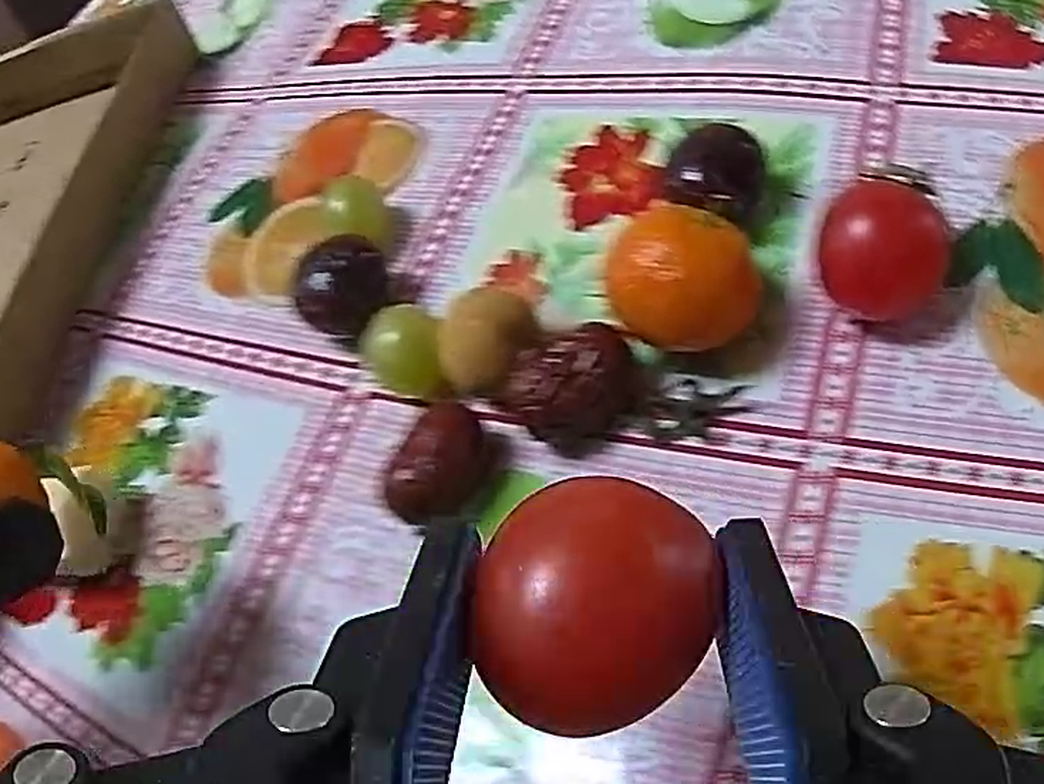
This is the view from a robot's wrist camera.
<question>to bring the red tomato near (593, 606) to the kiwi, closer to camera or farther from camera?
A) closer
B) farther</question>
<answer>B) farther</answer>
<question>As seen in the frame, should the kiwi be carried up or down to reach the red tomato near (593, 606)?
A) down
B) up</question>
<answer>A) down</answer>
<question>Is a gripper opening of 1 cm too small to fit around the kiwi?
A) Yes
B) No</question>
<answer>A) Yes</answer>
